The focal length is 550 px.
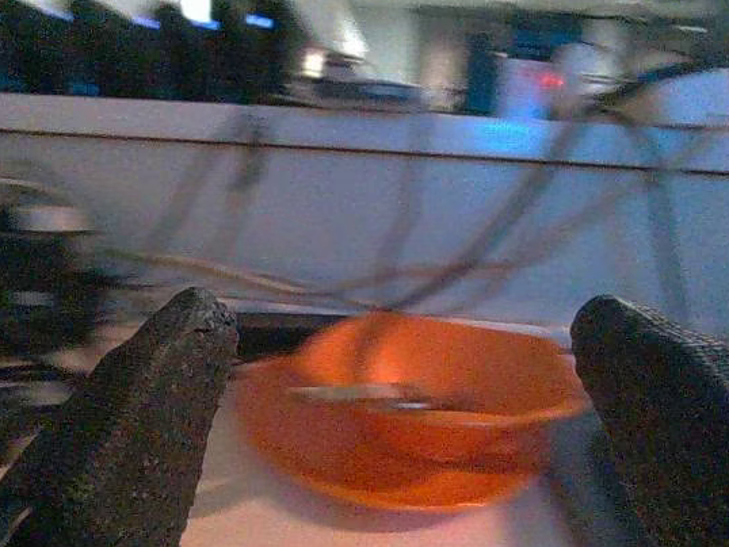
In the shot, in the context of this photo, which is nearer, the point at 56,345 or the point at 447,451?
the point at 447,451

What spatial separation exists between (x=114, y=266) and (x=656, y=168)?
1.783 ft

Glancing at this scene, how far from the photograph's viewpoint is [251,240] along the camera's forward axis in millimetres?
563

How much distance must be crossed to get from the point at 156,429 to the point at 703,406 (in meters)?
0.068

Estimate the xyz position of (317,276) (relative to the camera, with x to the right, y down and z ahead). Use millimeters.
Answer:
(-48, 4, 560)

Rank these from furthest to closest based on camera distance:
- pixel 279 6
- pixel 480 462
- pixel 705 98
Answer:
1. pixel 279 6
2. pixel 705 98
3. pixel 480 462

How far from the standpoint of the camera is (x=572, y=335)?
0.103 m

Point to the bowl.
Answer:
(416, 408)

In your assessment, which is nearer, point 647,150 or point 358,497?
point 358,497

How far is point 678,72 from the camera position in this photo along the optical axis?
0.478 metres

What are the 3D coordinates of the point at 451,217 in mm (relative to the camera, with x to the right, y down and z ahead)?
(84, -53, 528)

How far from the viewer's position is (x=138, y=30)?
61.0cm

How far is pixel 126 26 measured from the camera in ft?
2.033

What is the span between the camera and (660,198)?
507 mm

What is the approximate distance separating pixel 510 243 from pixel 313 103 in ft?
0.741

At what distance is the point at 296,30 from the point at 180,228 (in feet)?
0.792

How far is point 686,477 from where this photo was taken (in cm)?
6.8

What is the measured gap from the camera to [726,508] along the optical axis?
0.061 m
